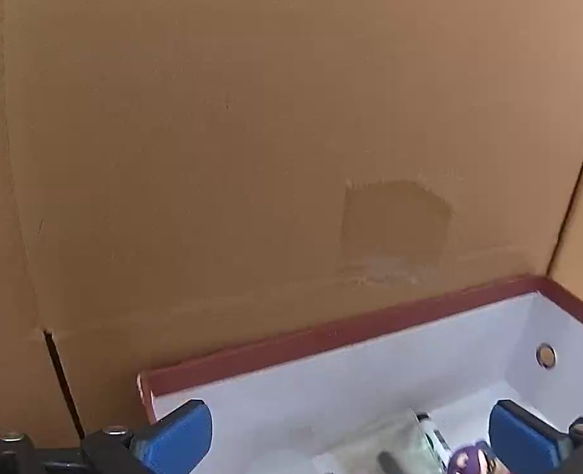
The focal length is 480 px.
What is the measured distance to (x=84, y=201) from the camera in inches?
6.74

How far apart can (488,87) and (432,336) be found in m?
0.160

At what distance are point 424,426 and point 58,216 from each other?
268mm

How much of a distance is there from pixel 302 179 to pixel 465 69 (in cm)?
9.9

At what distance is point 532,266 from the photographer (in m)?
0.321

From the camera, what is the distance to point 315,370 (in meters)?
0.260

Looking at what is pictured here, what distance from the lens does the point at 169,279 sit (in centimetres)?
20.2

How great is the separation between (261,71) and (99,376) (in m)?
0.154

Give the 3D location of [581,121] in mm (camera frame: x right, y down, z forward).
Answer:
(189, -83, 268)

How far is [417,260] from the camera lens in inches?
10.30

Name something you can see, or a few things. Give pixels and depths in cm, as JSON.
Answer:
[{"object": "shoebox", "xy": [342, 333], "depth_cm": 26.0}]

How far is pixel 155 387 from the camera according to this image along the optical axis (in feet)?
0.706

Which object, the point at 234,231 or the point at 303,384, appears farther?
the point at 303,384

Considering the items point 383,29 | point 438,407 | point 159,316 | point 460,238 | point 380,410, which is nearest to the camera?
point 383,29

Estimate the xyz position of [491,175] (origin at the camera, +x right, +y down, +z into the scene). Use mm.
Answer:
(115, -38, 257)

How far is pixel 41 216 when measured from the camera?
0.166 meters

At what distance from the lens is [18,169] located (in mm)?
154
